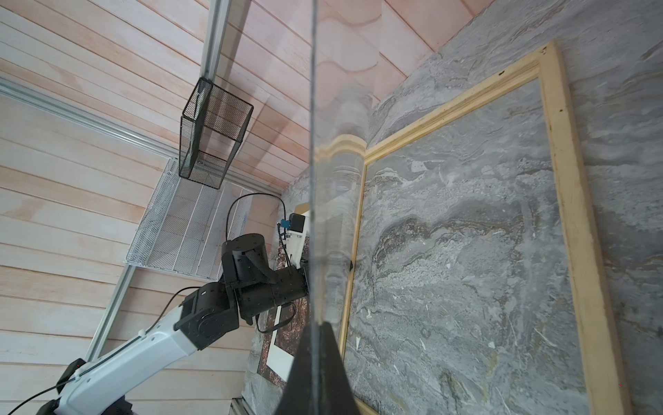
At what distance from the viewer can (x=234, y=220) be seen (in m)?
0.836

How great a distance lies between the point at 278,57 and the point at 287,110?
5.71 inches

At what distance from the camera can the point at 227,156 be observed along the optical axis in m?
0.814

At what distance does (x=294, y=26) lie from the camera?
454mm

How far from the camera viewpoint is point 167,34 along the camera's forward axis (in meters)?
0.509

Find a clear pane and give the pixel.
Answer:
(313, 179)

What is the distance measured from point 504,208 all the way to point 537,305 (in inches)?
3.76

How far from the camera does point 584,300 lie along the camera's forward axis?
19.0 cm

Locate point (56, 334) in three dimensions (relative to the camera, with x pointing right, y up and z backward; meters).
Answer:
(-0.713, -0.339, -0.634)

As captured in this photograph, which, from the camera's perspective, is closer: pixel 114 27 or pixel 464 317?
pixel 464 317

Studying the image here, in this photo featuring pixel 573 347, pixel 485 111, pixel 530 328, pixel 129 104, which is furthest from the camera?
pixel 129 104

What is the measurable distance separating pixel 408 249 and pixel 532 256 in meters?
0.147

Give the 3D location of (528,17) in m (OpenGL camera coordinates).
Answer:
(0.278, 0.226, -0.301)

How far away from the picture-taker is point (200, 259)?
747 mm

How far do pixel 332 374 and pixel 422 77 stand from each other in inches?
19.98

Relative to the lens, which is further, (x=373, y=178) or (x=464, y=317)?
(x=373, y=178)

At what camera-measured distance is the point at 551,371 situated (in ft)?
0.636

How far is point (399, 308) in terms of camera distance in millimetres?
337
